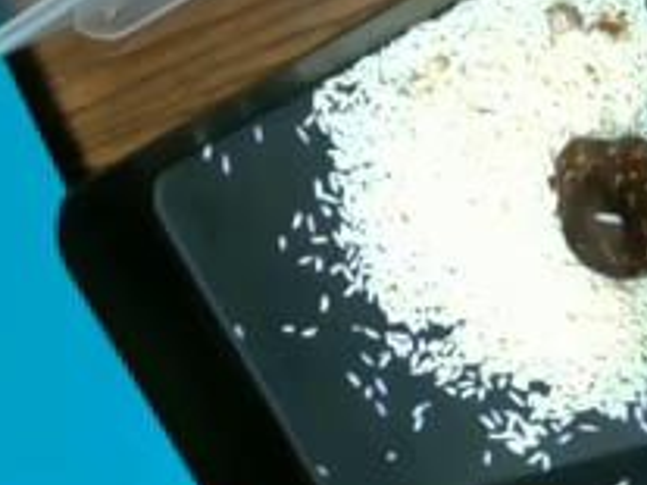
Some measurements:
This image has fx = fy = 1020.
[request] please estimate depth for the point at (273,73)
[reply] 32.7 cm.
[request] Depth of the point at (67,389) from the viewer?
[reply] 43.7 cm, roughly.
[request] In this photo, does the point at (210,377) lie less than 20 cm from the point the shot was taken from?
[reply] no
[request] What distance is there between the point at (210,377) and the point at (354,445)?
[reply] Estimated: 5.9 cm.
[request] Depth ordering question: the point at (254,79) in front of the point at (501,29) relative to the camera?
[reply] no
